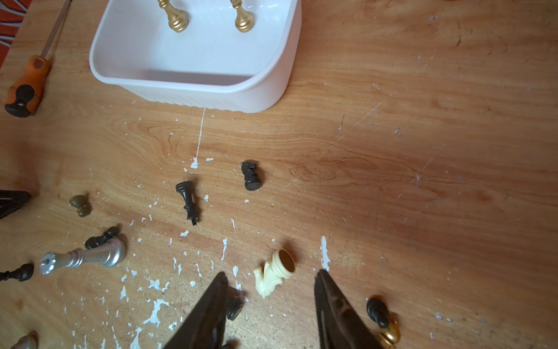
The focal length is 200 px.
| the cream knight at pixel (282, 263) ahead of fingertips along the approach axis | 5.6 cm |
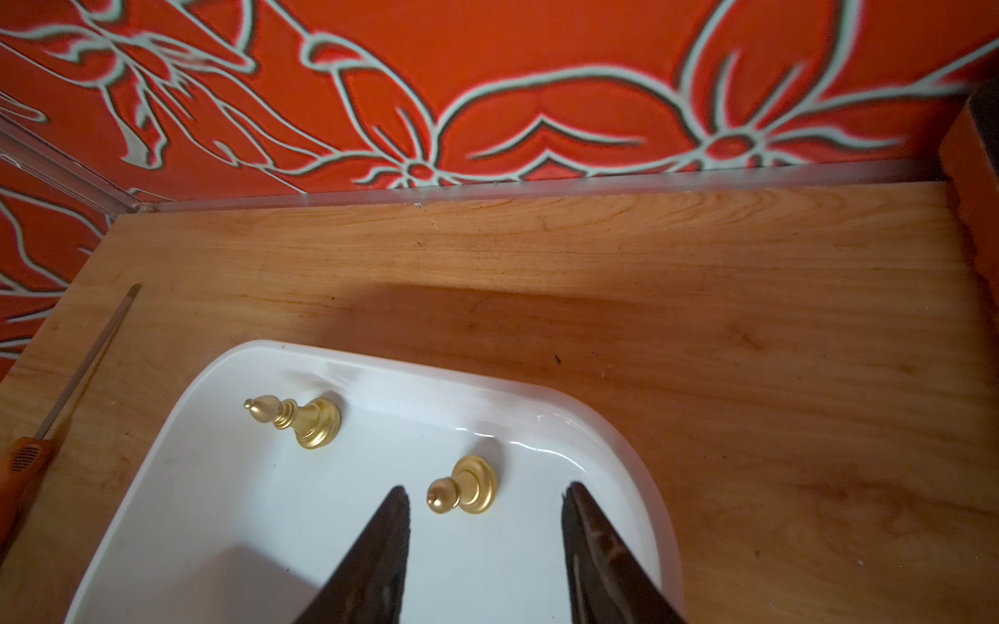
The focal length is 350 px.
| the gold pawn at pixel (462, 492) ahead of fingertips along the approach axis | 5.2 cm |
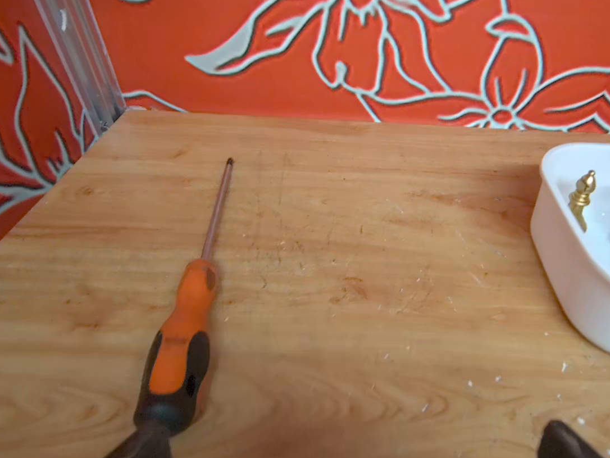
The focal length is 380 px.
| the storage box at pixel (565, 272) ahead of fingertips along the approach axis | 15.1 cm |
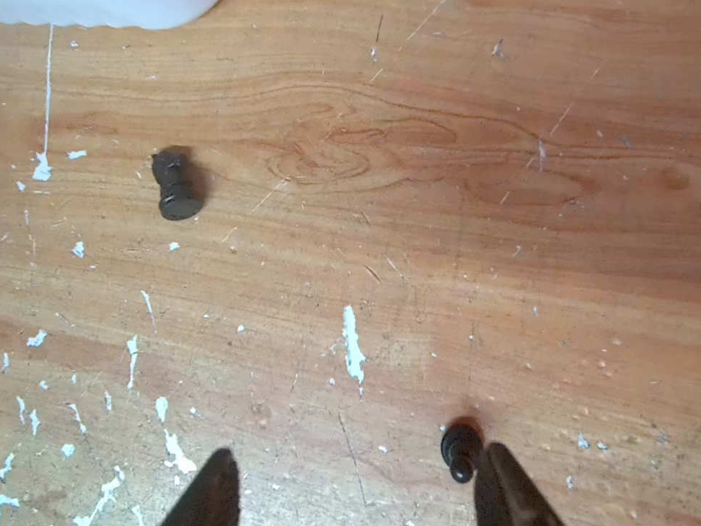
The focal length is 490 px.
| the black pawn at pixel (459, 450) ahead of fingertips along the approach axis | 5.8 cm |
